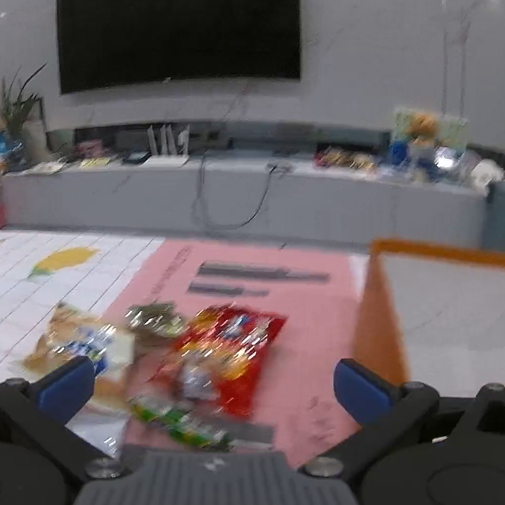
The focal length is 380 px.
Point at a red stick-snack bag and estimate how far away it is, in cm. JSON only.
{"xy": [191, 371], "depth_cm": 26.8}
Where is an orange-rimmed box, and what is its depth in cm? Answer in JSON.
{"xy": [457, 321], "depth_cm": 31.7}
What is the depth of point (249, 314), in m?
0.366
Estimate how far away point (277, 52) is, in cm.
136.8
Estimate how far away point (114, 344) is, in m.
0.312
